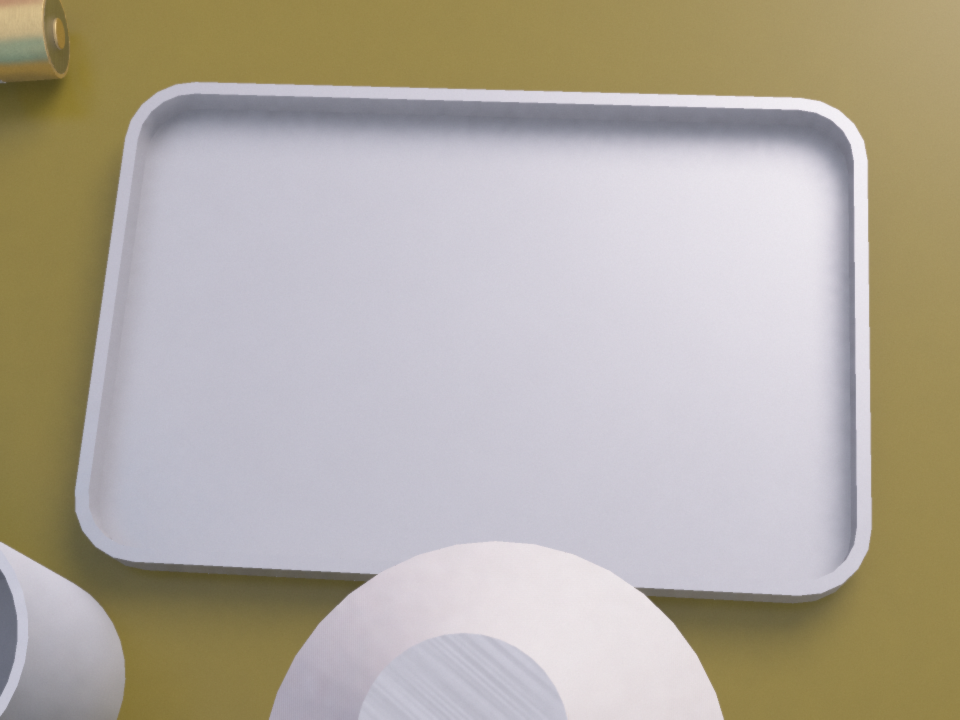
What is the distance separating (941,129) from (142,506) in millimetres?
316

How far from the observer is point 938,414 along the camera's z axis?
55.0 centimetres

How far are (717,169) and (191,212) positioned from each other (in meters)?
0.193

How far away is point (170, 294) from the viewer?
579 mm

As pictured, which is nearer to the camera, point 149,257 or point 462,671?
point 462,671

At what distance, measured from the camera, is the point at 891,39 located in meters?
0.595

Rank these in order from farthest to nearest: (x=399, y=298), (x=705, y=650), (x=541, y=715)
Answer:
(x=399, y=298)
(x=705, y=650)
(x=541, y=715)

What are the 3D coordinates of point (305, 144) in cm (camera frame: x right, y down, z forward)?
(-6.5, -8.0, 59.4)

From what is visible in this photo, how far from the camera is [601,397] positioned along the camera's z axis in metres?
0.556

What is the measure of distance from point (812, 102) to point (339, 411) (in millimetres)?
201

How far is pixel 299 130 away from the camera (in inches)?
23.45

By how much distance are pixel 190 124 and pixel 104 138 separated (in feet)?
0.111

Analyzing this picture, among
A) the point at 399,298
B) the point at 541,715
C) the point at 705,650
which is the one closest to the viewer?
the point at 541,715

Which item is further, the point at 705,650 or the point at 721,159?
the point at 721,159

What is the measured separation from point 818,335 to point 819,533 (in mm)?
70

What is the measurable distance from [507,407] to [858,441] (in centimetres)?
11.9

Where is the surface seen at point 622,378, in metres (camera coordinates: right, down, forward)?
(0.050, 0.006, 0.558)

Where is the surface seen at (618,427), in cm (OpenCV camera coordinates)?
(4.8, 2.3, 55.3)

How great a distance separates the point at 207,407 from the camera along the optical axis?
56.5 centimetres

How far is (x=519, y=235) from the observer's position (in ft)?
1.893

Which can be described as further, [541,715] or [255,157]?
[255,157]

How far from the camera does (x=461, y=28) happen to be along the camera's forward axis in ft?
1.994

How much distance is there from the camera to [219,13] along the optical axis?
617 millimetres
